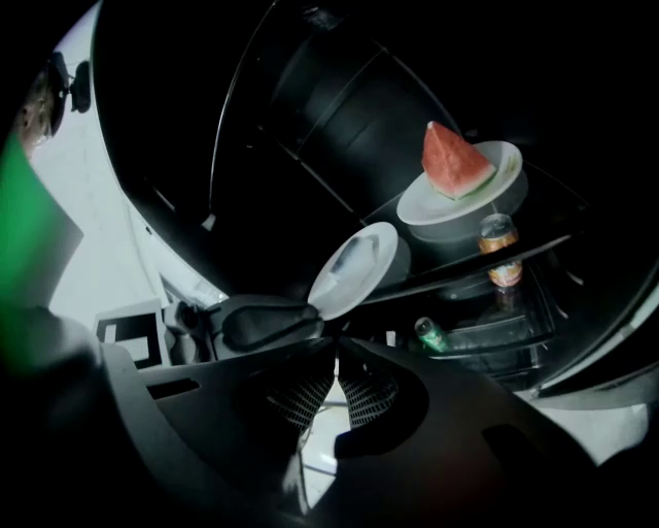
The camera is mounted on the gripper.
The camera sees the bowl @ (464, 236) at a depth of 113 mm.
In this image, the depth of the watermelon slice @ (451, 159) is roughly 99 mm.
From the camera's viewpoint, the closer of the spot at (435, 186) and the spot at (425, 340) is the spot at (435, 186).
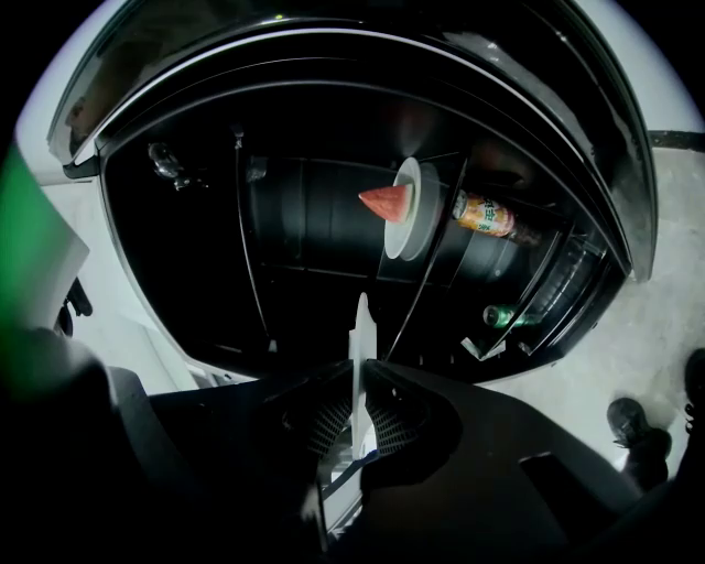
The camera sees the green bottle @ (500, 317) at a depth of 331 mm.
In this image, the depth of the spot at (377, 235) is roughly 395 mm.
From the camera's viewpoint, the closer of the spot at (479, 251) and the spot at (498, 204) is the spot at (498, 204).
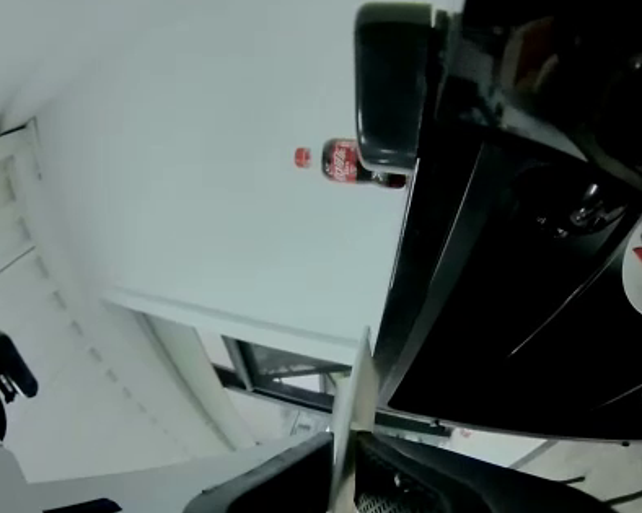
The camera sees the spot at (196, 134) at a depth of 591 mm.
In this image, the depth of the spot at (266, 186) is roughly 601 mm.
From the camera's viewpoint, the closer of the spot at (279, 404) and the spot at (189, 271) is the spot at (189, 271).
